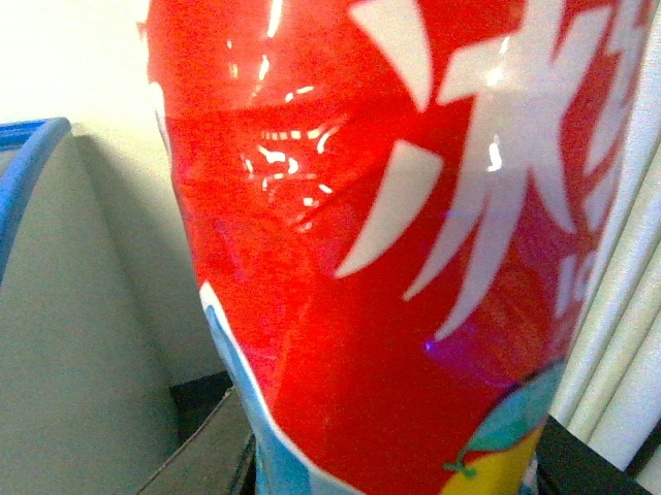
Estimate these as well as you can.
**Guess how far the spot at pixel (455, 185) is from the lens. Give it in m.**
0.055 m.

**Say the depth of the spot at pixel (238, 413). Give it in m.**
0.072 m.

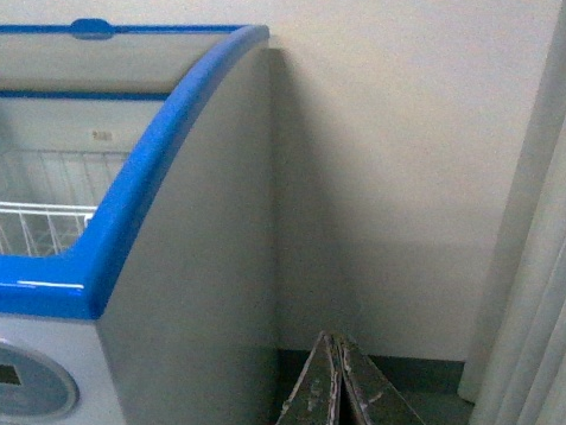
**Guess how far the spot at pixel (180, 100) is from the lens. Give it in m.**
0.413 m.

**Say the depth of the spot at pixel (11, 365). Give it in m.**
0.286 m.

